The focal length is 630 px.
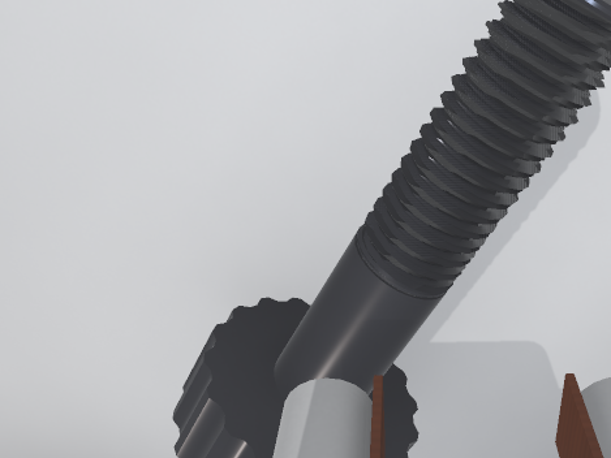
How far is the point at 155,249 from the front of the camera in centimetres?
15.5

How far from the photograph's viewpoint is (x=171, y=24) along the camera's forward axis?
12.7 centimetres

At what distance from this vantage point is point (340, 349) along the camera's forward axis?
11.3 centimetres

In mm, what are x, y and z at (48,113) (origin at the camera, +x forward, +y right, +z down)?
(144, -54, -25)

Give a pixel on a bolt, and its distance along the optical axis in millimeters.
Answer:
[404, 241], 101 millimeters

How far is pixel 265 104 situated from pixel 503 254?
60 mm

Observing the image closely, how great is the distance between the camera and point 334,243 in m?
0.14

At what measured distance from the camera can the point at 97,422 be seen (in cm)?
19.1

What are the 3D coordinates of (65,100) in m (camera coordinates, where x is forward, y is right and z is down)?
(0.141, -0.050, -0.027)

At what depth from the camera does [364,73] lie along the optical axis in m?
0.12

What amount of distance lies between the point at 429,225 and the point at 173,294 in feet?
0.27

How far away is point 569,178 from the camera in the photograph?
0.12 m

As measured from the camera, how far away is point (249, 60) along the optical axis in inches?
4.97
